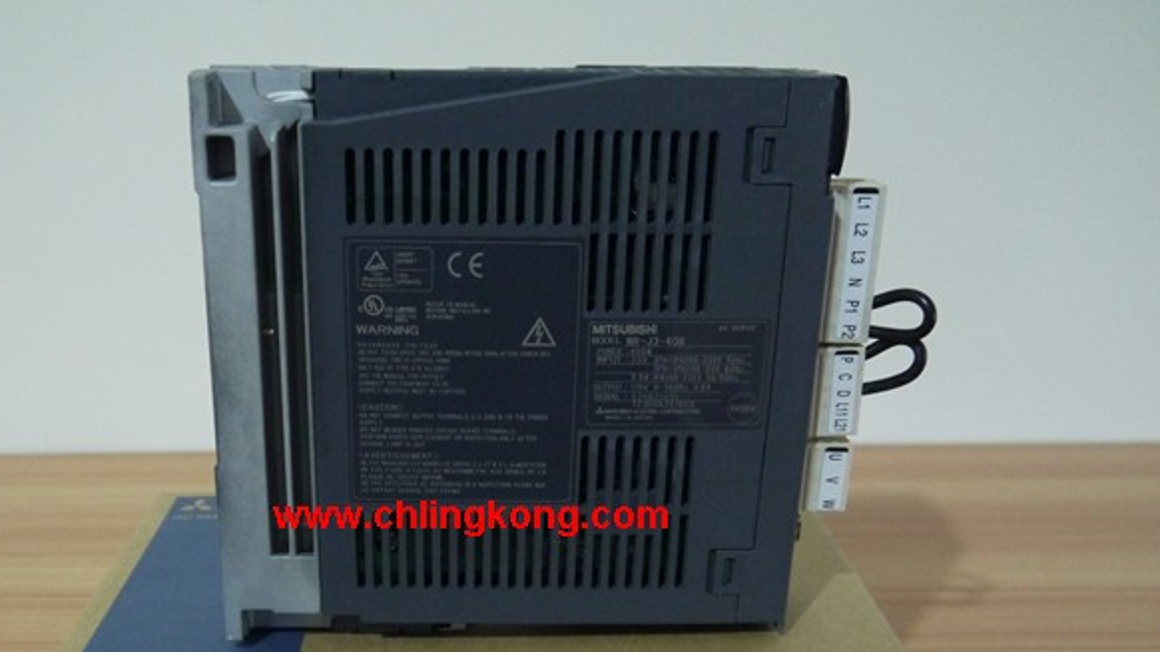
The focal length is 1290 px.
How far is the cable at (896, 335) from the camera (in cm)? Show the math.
Edges: (907, 287), (891, 391)
Physical size ≈ 3.1 cm
Size in pixels = √((907 - 891)² + (391 - 287)²) = 105 px
Depth = focal length × physical size / size in pixels = 1290 × 3.1 / 105 = 38.1 cm
